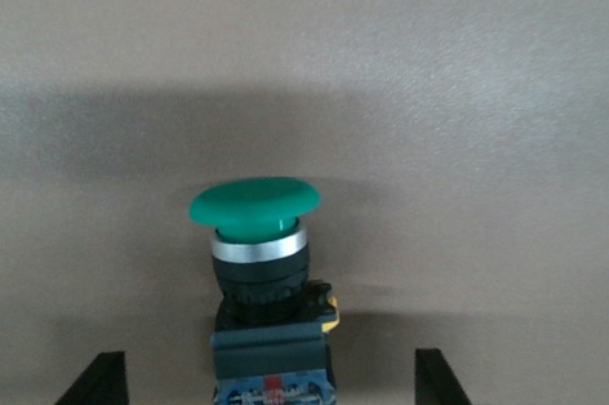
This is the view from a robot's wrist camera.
How far from the tips of my gripper is the green-capped button @ (258, 209) in cm?
Answer:
about 5.6 centimetres
